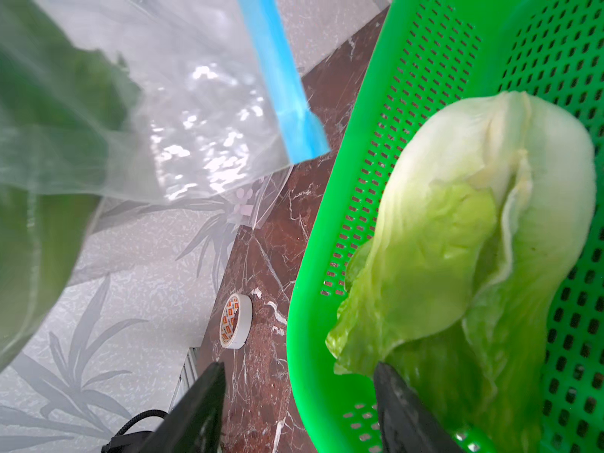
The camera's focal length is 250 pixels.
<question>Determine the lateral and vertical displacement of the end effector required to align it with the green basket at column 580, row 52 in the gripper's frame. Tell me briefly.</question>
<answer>Go 7.5in to the right and 4.3in up.</answer>
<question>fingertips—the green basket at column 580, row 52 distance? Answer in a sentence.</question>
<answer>From the fingertips, the distance to the green basket at column 580, row 52 comes to 10.4in.</answer>
